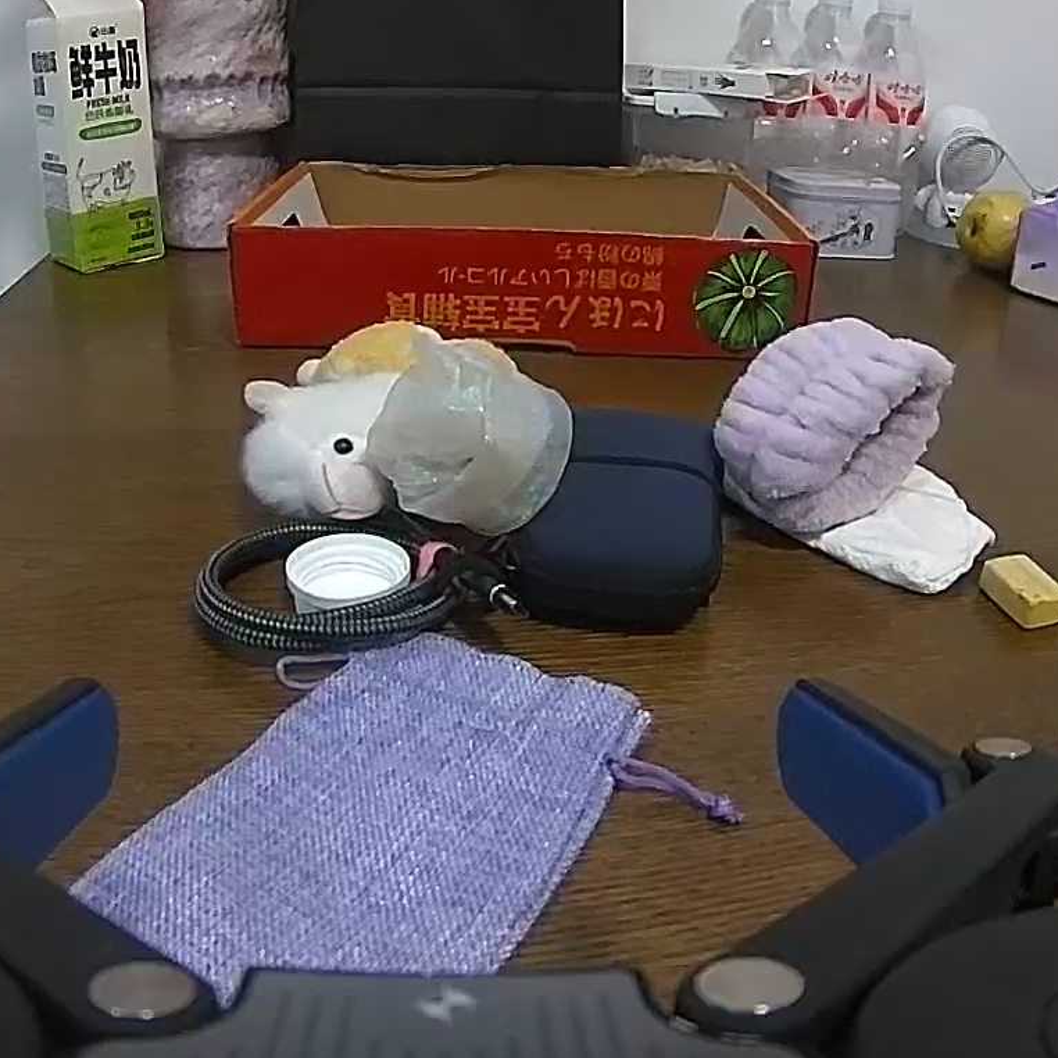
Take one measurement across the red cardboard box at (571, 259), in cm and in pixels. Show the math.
Real size ≈ 32.1 cm
Edges: (229, 252), (812, 265)
Size in pixels = √((812 − 229)² + (265 − 252)²) = 583 px
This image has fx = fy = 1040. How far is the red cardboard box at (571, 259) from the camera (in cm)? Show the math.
Distance = focal length × real size / size in pixels = 1040 × 32.1 / 583 = 57.3 cm
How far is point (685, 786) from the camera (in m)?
0.257
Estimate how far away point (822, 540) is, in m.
0.371
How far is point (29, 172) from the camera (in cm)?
87.5
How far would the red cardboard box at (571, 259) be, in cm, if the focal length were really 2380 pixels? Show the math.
Distance = focal length × real size / size in pixels = 2380 × 32.1 / 583 = 131.0 cm
